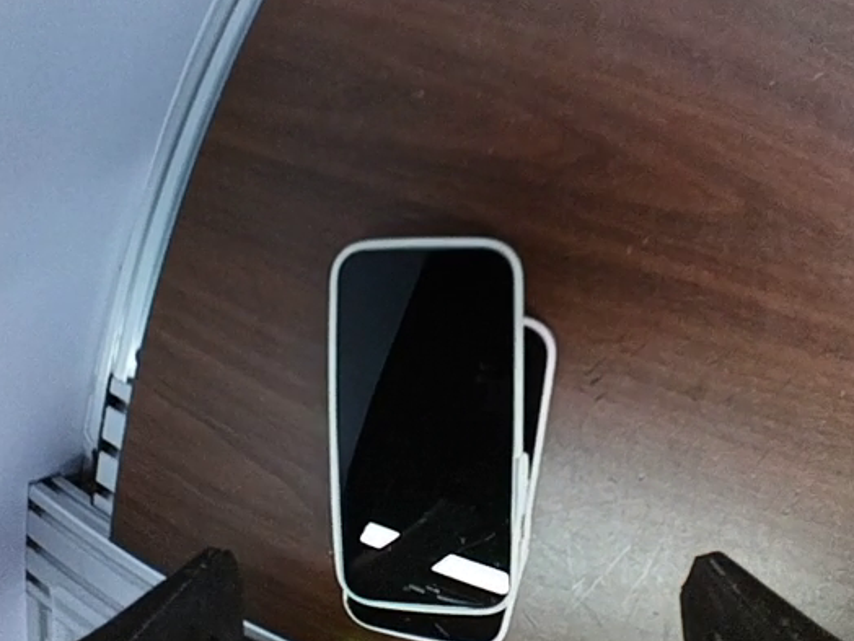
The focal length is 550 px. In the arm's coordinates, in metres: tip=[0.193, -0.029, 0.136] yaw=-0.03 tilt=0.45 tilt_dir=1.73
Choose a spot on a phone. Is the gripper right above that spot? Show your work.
Phone: pixel (427, 310)
Where the gripper would land: (490, 453)
Offset right in the image ≈ -0.025 m
Offset up in the image ≈ 0.054 m
Image right, in the arm's axes = (cos(yaw), sin(yaw)) = (cos(-0.03), sin(-0.03)) = (1.000, -0.030)
Image up, in the arm's axes = (-sin(yaw), cos(yaw)) = (0.030, 1.000)
Move = offset right * image right + offset up * image up = -0.025 * (1.000, -0.030) + 0.054 * (0.030, 1.000) = (-0.023, 0.055) m
Goal = tip + move = (0.193, -0.029) + (-0.023, 0.055) = (0.170, 0.026) m
Length of the move = sqrt((-0.023)^2 + 0.055^2) = 0.060 m
Lined up (within 0.02 m)? 0.060 >= 0.02, so no
